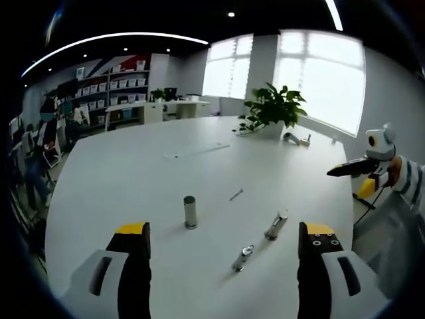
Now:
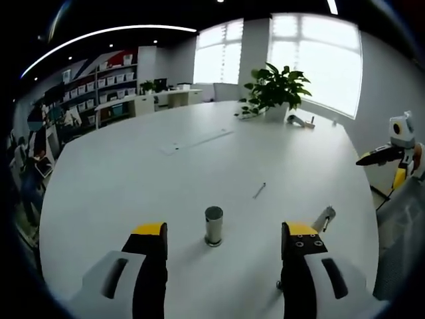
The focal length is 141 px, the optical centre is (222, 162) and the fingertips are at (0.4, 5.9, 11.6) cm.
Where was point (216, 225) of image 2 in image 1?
[191, 210]
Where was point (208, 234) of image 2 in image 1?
[186, 218]
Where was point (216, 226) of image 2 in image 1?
[192, 212]
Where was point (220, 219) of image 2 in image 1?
[193, 205]
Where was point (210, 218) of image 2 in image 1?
[186, 203]
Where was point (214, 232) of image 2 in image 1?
[190, 216]
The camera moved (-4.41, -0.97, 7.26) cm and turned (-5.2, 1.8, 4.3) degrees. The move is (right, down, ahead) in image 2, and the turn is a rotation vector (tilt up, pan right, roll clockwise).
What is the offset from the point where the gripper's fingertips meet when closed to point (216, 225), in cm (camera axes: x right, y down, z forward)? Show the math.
In image 1: (191, 210)
Lens distortion: small
With the camera's turn undone = (191, 210) rotated by (5.2, -1.8, -4.3) degrees = (190, 199)
Shift in x = 190 - 216 = -26 px
Pixels from centre = 190 - 222 = -32 px
Depth = (focal length * move right - pixels from centre * move ahead) / shift = (141 * (-4.41) - (-32) * 7.26) / (-26) = (-621.81 - (-232.32)) / (-26) = -389.49 / (-26) = 15.0 cm
Right of the camera ~ -0.7 cm
Down from the camera ~ 7.1 cm
From the fingertips = (right, down, depth) - fingertips = (-0.7, 7.1, 15.0) - (0.4, 5.9, 11.6) = (-1.1, 1.2, 3.4) cm
If I closed now, would that point be between the fingertips? no
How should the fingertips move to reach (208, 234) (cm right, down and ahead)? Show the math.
In image 1: (186, 218)
Lens distortion: too large to triangulate
Estimated depth ~ 15.7 cm
Right of the camera ~ -1.6 cm
Down from the camera ~ 8.9 cm
From the fingertips = (right, down, depth) - fingertips = (-1.6, 8.9, 15.7) - (0.4, 5.9, 11.6) = (-2.0, 3.0, 4.1) cm
If I closed now, would that point be between the fingertips? no
